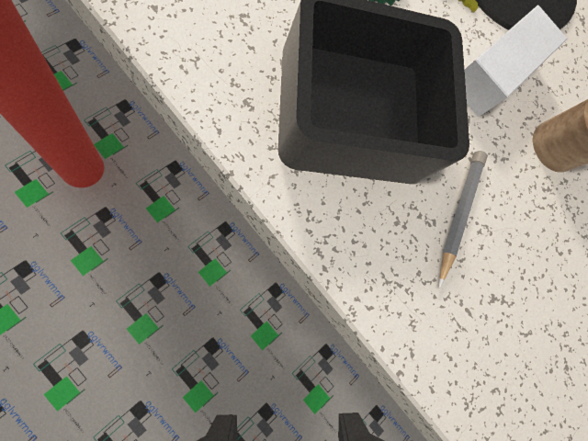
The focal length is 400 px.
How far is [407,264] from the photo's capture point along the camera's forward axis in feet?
0.729

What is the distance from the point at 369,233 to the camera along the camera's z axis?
0.723ft

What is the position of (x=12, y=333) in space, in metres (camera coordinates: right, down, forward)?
(-0.548, 0.219, 0.782)

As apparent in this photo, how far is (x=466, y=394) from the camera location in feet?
0.704

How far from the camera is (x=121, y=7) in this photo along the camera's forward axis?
212mm

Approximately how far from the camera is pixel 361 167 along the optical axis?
210 millimetres

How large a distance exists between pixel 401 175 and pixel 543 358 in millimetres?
135

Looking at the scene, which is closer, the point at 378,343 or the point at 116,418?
the point at 378,343

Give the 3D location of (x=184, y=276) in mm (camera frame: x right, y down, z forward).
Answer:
(-242, 122, 885)

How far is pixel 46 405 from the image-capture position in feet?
2.529

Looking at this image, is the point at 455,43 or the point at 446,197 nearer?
the point at 455,43

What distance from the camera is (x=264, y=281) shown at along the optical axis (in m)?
0.926

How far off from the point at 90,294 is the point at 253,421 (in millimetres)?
433

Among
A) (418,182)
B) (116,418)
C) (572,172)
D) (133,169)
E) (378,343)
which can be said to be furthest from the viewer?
(133,169)

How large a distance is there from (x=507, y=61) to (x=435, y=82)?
2.03 inches

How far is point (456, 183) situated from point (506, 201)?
1.42 inches

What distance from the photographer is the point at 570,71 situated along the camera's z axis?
287 mm
